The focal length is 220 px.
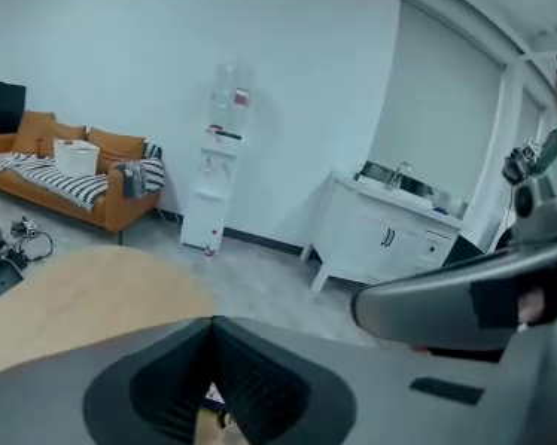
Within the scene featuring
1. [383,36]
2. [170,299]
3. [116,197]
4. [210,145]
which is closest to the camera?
[170,299]

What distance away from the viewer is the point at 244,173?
1709 mm

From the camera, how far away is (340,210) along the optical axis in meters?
1.58

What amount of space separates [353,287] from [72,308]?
1844mm

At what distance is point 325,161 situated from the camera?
1753 millimetres

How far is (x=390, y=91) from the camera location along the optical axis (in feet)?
5.49

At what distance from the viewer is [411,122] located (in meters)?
1.80

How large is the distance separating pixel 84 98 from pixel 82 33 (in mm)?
610

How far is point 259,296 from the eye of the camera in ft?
4.40

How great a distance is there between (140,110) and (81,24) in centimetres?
104.9

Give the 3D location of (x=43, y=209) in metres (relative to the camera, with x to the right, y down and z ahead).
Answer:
(-1.793, -0.092, 1.136)

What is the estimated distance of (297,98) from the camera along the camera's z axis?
155.9cm

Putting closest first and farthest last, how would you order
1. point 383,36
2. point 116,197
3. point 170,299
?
point 170,299 → point 116,197 → point 383,36

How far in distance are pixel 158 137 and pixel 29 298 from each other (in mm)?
1541

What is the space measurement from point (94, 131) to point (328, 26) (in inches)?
77.54

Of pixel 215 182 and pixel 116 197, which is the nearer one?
pixel 116 197

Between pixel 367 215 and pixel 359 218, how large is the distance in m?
0.05

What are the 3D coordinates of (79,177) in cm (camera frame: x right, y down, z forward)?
(-127.8, -29.7, 107.8)

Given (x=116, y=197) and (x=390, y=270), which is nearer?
(x=116, y=197)

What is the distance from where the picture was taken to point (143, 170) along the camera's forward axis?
1.20m

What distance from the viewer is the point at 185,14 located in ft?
3.91

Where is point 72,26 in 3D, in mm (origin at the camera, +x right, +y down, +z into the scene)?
(-1621, -1749, 984)

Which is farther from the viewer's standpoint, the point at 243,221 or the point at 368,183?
the point at 243,221
